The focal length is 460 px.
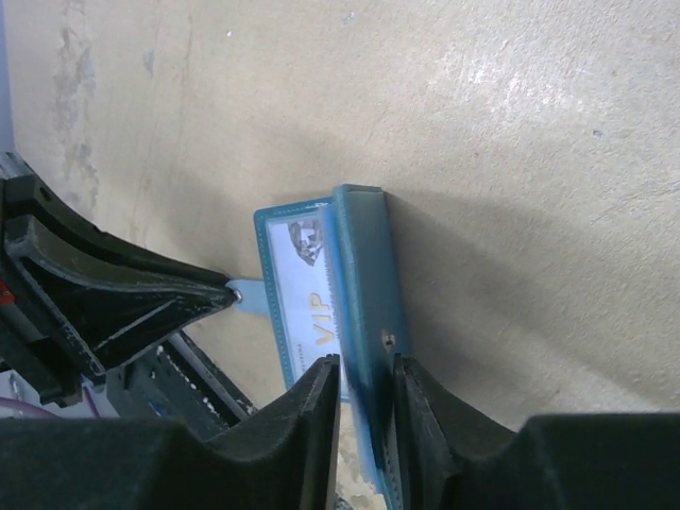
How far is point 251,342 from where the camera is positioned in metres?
0.298

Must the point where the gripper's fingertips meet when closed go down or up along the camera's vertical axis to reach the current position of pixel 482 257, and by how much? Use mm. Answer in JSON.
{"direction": "up", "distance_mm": 37}

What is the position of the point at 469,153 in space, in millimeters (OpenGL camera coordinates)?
(49, 38, -171)

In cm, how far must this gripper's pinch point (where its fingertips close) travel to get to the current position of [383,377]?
1.1

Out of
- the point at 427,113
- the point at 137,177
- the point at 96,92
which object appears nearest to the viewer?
the point at 427,113

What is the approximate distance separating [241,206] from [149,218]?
0.127 meters

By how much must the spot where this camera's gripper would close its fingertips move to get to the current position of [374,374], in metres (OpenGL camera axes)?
(0.003, -0.001, -0.002)

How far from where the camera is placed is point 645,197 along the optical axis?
0.435ft

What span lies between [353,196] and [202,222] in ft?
0.586

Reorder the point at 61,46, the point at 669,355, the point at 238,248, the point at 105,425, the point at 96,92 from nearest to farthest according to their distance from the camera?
the point at 105,425
the point at 669,355
the point at 238,248
the point at 96,92
the point at 61,46

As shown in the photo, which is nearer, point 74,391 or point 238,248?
point 74,391

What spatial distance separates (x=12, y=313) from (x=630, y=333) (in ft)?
0.795

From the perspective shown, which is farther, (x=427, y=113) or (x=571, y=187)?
(x=427, y=113)

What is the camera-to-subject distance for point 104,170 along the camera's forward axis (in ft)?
1.355

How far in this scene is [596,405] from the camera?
0.500 feet

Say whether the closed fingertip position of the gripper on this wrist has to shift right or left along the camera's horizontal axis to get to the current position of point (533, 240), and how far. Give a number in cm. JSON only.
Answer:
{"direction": "right", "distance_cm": 6.0}

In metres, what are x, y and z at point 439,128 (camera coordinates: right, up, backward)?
(0.039, 0.050, -0.179)

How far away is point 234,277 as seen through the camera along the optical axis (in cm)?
29.9

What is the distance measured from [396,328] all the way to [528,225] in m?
0.065

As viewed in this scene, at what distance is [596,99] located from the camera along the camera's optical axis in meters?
0.138

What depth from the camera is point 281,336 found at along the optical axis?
0.811 feet

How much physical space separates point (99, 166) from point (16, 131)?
0.822 feet

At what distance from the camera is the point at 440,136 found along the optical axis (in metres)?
0.179

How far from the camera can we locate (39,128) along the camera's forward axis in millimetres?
519

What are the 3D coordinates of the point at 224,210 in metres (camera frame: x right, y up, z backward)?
(-0.071, 0.027, -0.294)

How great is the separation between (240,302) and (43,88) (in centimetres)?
36.9

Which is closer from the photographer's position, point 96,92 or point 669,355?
point 669,355
